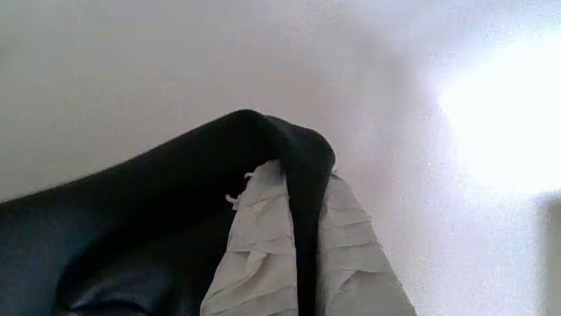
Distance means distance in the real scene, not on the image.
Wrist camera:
Straight-line distance, the spot at (437, 209) to the spot at (354, 106): 16.1 cm.
From the camera's viewpoint, the closer of the spot at (557, 198) and the spot at (500, 294) is the spot at (500, 294).
The real-world distance between the spot at (382, 172) and the spot at (557, 198) is approximately 37.5 cm.
Relative to the camera, the spot at (354, 106) sits at a depth of 54.0 cm.
The range from the camera to the spot at (418, 175) is 56.8 cm.
The estimated distance from the spot at (500, 296) to the spot at (418, 175) is 18.8 cm.
